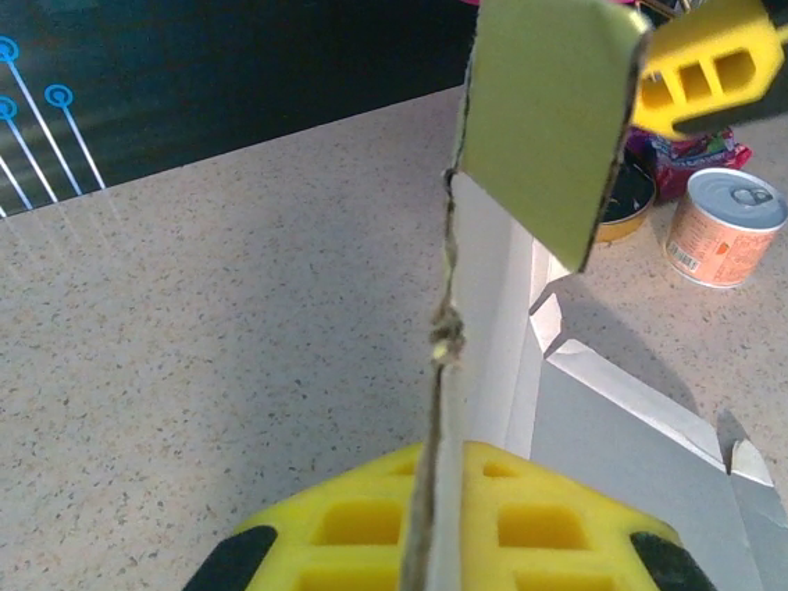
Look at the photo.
Input: Check whether the width of the peach can at pixel (723, 225) is under 6 in.
Output: yes
